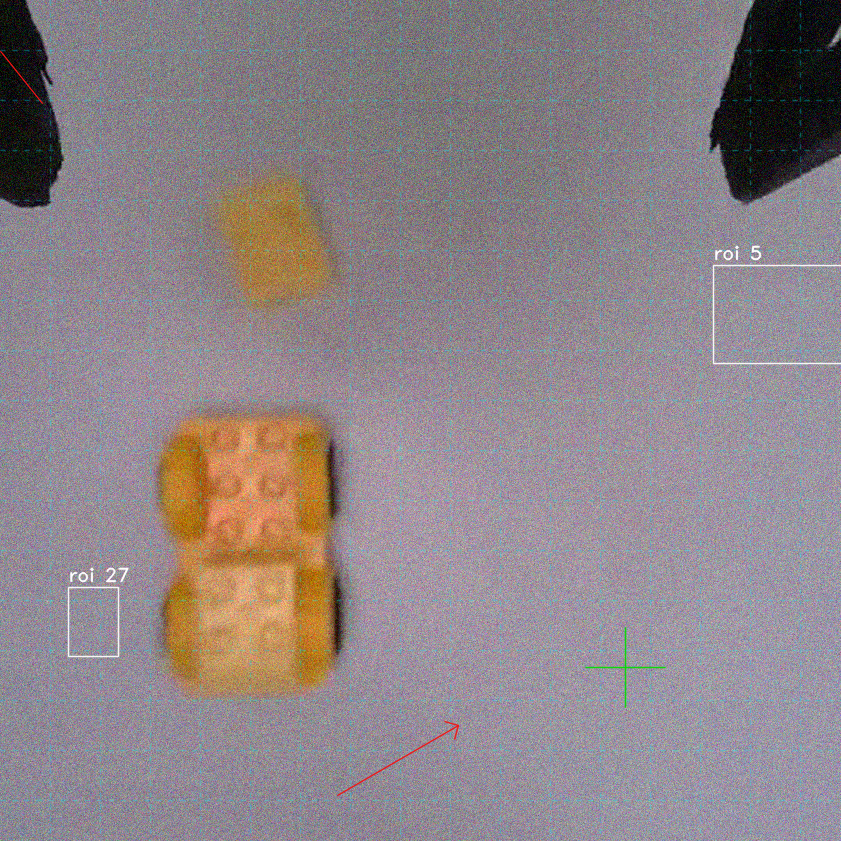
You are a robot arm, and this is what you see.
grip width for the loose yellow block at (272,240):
3.3 centimeters
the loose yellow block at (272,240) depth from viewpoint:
24.2 centimeters
